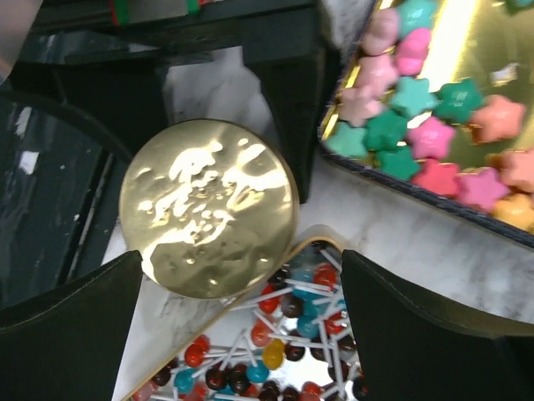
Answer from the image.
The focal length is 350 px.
Find: distance between gripper tips and the round gold disc-shaped tin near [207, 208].
A: 0.3 inches B: 0.5 inches C: 1.1 inches D: 2.2 inches
Answer:
C
